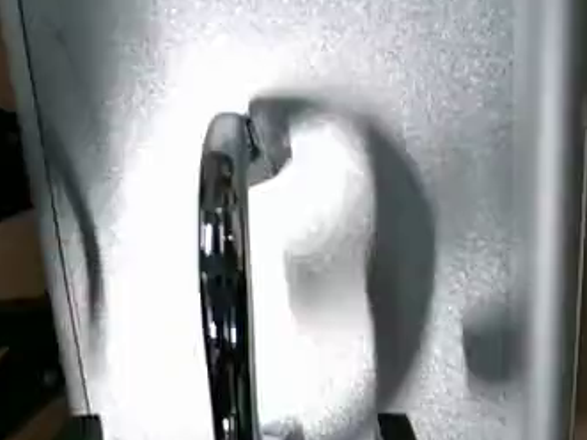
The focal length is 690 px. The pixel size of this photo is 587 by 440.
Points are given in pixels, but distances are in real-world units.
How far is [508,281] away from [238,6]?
0.092m

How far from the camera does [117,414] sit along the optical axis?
0.731ft

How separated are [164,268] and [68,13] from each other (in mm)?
76

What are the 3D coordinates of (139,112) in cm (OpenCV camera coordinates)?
(-4.2, -2.9, 18.5)

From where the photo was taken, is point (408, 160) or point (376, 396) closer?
point (408, 160)

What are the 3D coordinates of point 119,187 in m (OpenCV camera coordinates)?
(-0.050, -0.009, 0.195)

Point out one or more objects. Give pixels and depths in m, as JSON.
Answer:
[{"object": "handle", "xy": [226, 336], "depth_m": 0.145}]

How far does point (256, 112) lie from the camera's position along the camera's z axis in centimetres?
17.2

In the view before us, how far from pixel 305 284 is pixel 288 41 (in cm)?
6.3

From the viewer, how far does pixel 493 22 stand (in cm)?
14.5

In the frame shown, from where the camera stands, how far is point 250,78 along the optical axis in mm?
170

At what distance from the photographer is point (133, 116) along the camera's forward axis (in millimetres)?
186

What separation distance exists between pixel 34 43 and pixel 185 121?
0.051 metres

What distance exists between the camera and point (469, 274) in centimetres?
16.6

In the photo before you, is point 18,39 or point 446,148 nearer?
point 446,148

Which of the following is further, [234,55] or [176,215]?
[176,215]

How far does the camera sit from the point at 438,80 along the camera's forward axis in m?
0.154

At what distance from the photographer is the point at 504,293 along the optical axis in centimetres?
16.4
